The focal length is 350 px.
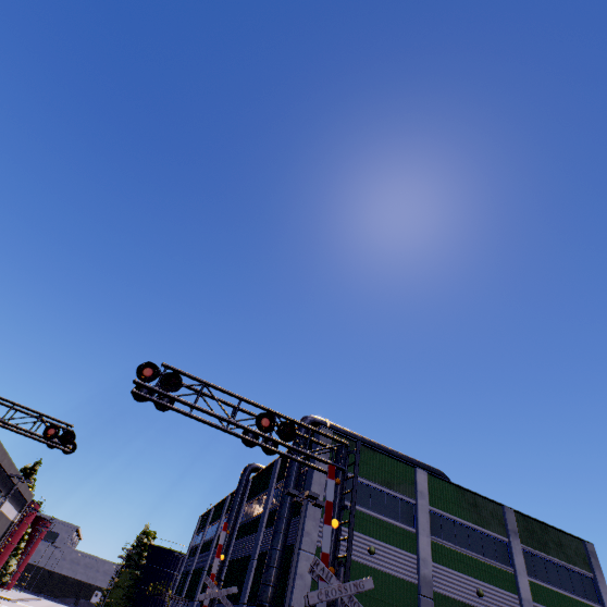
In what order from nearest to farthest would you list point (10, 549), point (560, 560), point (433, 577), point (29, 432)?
point (29, 432), point (433, 577), point (560, 560), point (10, 549)

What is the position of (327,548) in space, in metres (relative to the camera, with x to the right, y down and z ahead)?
(0.64, 6.82, 9.52)

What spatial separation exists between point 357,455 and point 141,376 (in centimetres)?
799

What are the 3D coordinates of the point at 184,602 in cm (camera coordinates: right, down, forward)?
(-1360, 3424, 3859)

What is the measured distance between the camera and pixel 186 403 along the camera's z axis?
11.1 meters

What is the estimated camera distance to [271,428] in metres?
11.5

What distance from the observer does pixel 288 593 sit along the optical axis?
17.4 m

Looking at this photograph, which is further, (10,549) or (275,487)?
(10,549)

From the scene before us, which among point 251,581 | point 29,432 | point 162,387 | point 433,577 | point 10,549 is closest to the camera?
point 162,387

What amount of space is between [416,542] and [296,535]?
8.94 m

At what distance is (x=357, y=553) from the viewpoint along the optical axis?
20.9 m

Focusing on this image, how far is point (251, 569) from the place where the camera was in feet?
80.5

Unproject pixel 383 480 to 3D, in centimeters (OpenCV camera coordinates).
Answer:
(552, 1264, 2457)

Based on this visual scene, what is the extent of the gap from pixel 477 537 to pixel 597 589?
35.2 feet

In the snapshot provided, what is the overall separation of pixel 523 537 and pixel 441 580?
30.0ft

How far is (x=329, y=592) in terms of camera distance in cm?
880

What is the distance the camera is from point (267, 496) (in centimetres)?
2850

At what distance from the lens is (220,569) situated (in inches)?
1139

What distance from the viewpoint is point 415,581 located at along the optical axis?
21.4 meters

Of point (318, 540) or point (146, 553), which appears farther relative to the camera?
point (146, 553)

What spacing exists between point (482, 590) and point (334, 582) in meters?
21.0

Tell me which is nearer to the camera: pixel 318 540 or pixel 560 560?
pixel 318 540

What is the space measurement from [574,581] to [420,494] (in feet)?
45.4
